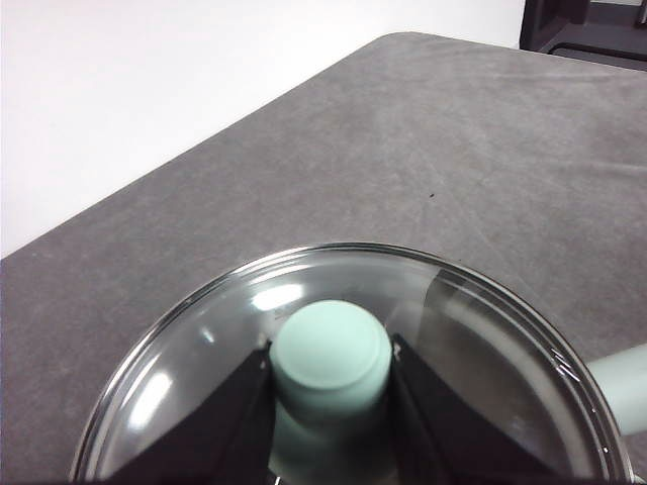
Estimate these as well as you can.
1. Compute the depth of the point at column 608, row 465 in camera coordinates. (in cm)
12.9 cm
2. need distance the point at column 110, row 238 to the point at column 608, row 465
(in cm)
42.7 cm
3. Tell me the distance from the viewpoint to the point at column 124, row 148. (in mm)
484 mm
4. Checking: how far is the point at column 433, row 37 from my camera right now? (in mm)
738 mm
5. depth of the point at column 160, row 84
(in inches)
19.2 in
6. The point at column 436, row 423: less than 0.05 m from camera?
no
